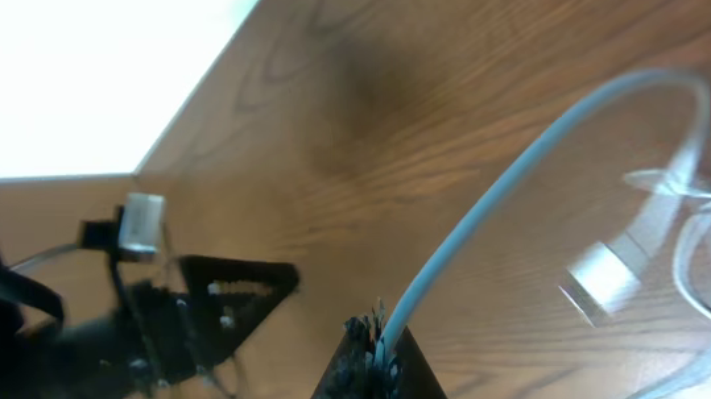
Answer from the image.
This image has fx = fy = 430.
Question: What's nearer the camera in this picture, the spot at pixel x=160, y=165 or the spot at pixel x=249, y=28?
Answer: spot at pixel x=249, y=28

